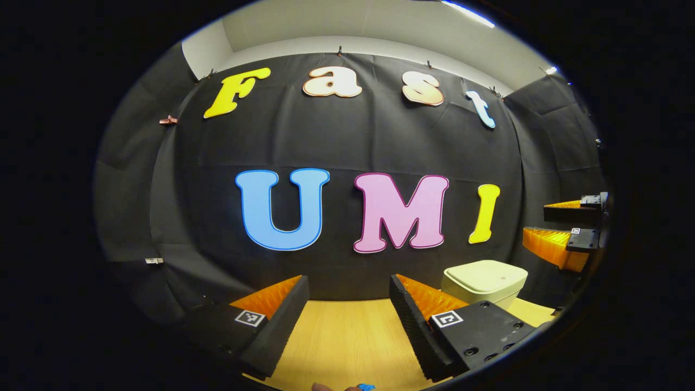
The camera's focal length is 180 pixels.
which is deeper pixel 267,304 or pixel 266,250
Pixel 266,250.
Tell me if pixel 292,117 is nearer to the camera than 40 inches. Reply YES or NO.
YES.
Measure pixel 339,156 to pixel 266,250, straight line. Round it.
~18 inches.
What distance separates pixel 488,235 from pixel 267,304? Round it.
~36 inches.
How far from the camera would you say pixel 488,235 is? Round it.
~24 inches.
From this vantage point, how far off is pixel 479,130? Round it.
~23 inches.
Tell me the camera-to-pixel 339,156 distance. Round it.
~22 inches.
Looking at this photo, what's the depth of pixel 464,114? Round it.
~23 inches.
